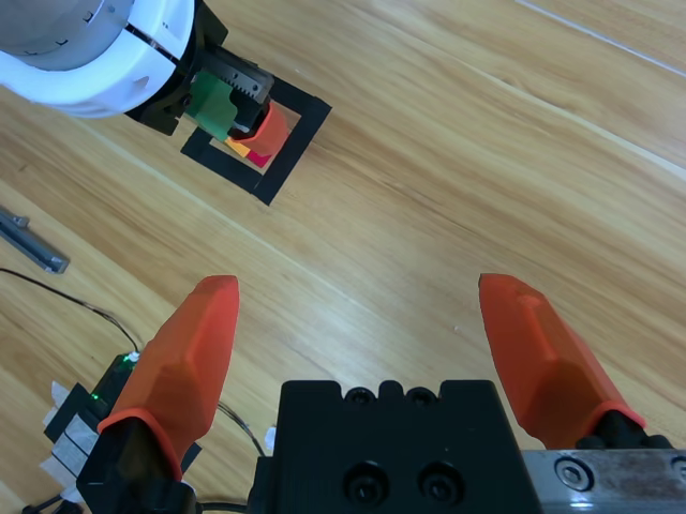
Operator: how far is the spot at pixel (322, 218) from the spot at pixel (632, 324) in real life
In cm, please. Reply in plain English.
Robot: distance from the spot at pixel (632, 324) to the spot at pixel (322, 218) is roughly 25.3 cm
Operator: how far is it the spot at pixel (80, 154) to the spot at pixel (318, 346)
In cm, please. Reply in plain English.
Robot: The estimated distance from the spot at pixel (318, 346) to the spot at pixel (80, 154) is 29.4 cm.
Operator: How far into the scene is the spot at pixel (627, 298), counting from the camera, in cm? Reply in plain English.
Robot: The distance from the camera to the spot at pixel (627, 298) comes out to 31.3 cm.
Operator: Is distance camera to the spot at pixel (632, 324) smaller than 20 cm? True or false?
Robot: False
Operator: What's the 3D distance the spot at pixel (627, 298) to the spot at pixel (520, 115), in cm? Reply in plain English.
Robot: The spot at pixel (627, 298) and the spot at pixel (520, 115) are 16.4 cm apart.
